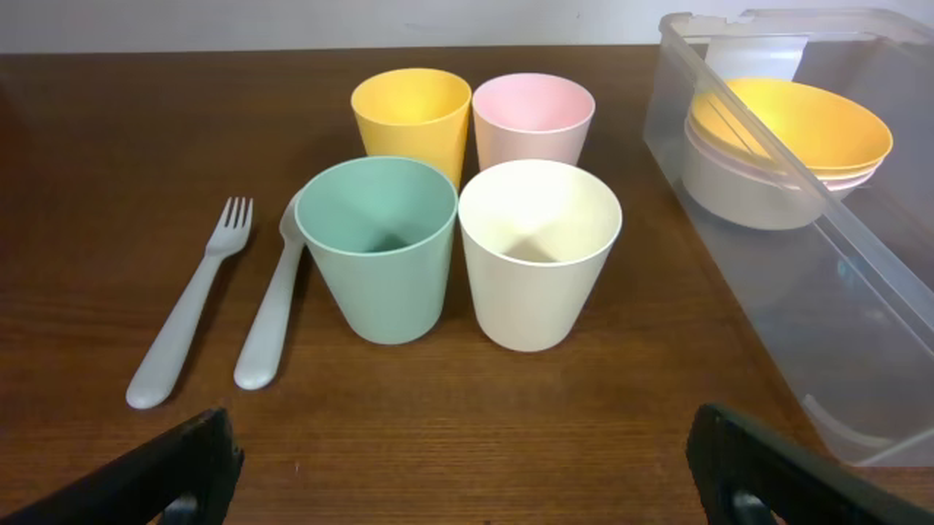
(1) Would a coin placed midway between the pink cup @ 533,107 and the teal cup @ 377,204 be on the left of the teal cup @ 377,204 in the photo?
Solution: No.
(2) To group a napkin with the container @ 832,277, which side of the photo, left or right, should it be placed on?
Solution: Right.
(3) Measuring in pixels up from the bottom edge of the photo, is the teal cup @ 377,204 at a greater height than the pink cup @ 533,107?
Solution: No.
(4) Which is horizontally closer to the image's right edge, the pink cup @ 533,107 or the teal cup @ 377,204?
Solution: The pink cup.
